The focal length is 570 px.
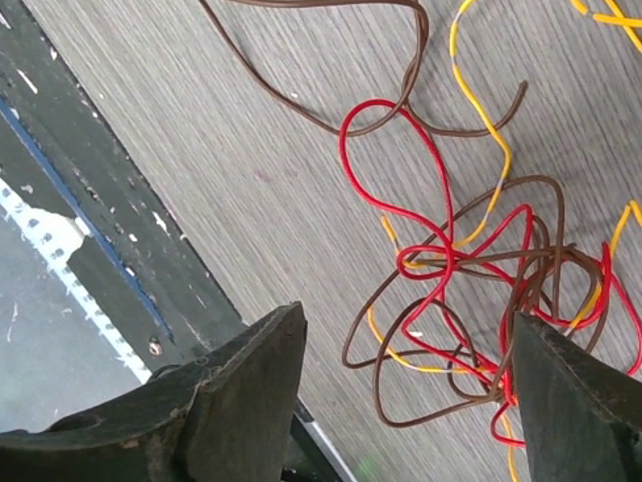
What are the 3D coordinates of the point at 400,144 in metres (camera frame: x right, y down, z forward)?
(0.030, -0.035, 0.207)

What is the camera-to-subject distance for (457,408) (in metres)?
0.25

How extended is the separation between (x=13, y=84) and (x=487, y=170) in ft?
0.82

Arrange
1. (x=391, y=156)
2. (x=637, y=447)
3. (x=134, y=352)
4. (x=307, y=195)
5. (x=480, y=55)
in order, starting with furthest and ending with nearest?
(x=134, y=352), (x=307, y=195), (x=391, y=156), (x=480, y=55), (x=637, y=447)

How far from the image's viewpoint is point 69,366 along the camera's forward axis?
1.459 feet

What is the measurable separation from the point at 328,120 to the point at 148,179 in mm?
116

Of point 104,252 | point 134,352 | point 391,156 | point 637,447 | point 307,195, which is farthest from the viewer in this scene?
point 134,352

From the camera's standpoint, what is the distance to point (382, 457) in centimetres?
30.5

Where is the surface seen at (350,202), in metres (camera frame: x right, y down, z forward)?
(0.013, -0.016, 0.233)

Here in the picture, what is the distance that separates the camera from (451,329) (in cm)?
21.9

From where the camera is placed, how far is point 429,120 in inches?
7.72

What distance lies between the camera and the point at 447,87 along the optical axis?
0.19 metres

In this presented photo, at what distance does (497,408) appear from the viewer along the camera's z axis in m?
0.24

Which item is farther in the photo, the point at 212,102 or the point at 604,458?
the point at 212,102

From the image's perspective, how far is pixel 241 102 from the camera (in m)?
0.24

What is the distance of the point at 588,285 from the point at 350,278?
0.10m

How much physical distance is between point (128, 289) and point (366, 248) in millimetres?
170

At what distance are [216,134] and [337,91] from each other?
0.07 metres

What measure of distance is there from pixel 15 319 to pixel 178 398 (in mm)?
414

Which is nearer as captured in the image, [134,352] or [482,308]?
[482,308]

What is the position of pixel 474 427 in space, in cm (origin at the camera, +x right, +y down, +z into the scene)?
(7.2, 8.7, 25.6)

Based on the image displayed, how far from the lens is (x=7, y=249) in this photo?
0.40m

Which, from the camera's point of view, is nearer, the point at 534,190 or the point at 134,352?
the point at 534,190
